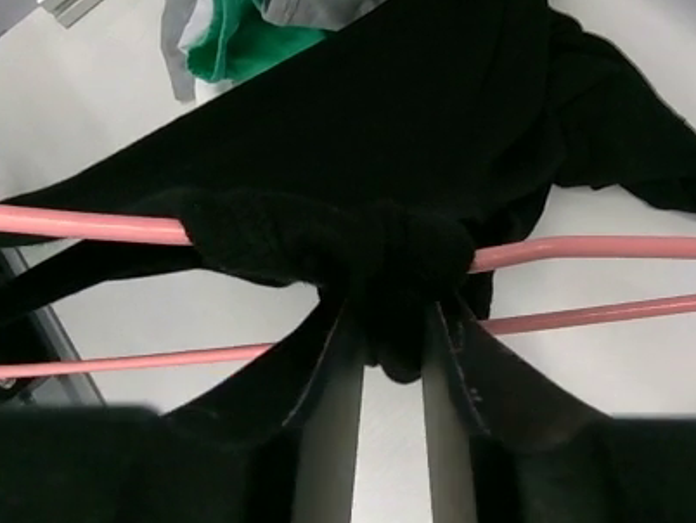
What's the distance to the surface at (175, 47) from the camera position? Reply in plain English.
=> That's 55.1cm.
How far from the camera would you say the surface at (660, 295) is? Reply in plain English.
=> It's 41.2cm away.
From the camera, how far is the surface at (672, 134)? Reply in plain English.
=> Around 41.8cm.
